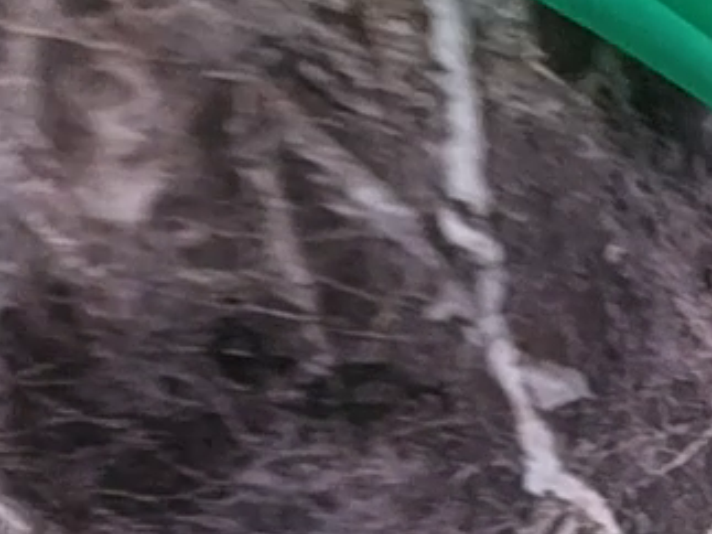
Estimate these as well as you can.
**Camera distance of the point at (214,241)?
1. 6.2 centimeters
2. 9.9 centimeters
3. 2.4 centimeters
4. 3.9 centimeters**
2

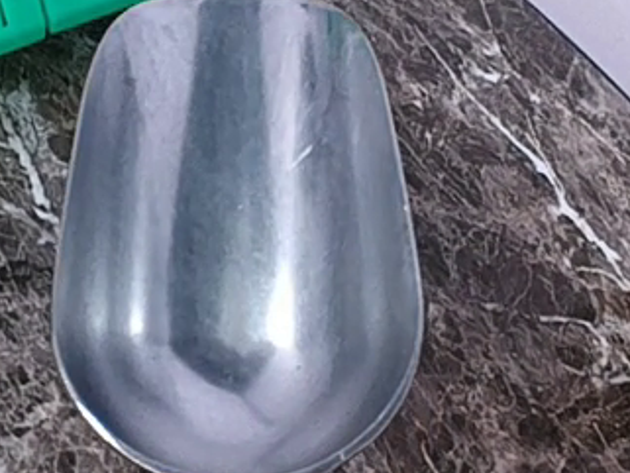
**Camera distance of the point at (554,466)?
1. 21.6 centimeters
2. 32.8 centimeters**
2

